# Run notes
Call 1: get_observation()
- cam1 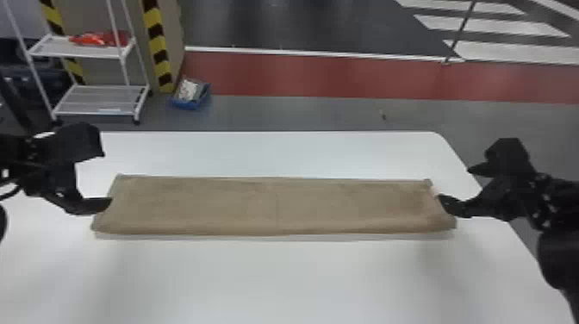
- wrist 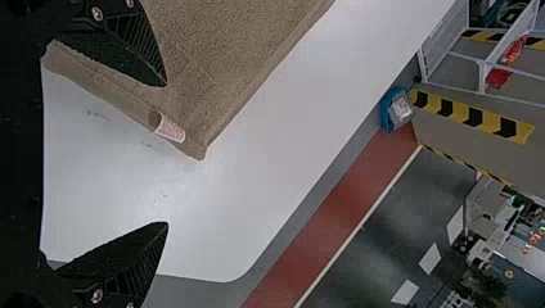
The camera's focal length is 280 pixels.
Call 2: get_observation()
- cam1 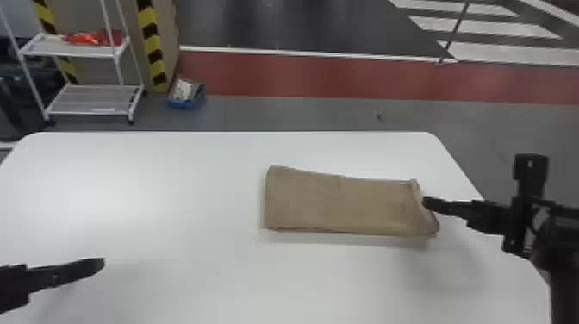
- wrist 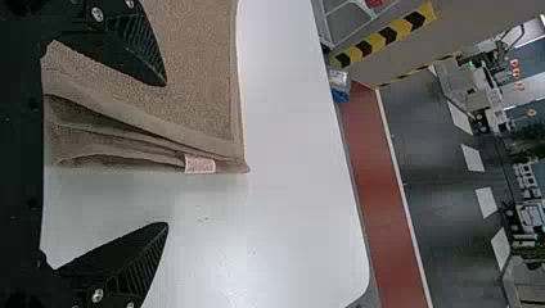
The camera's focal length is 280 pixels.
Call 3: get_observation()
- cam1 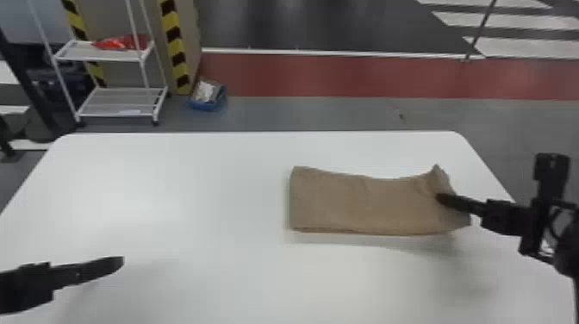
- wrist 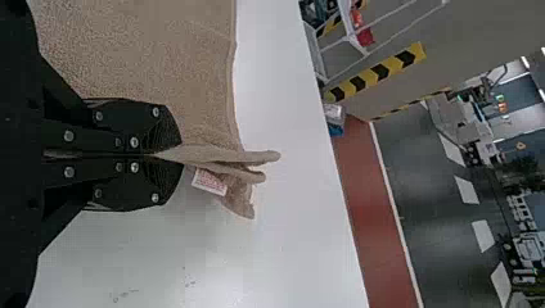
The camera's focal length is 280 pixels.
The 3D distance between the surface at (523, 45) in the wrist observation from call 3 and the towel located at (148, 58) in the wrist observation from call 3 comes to 266.4cm.
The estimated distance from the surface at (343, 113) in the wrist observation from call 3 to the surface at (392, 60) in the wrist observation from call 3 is 51.8cm.
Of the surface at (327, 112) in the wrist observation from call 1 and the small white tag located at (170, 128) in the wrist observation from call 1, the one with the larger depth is the surface at (327, 112) in the wrist observation from call 1.
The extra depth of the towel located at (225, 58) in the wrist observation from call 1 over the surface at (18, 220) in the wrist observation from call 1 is 16.9cm.
